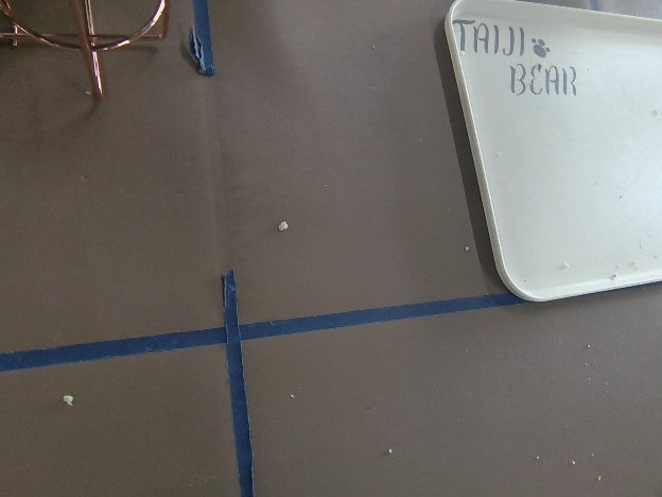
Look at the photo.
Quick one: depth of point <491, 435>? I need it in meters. 0.357
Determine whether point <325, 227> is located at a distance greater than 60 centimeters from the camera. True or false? false
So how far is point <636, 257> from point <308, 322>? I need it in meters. 0.315
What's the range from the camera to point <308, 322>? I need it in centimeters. 32.6
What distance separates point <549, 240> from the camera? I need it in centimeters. 41.2
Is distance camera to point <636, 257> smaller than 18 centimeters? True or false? false
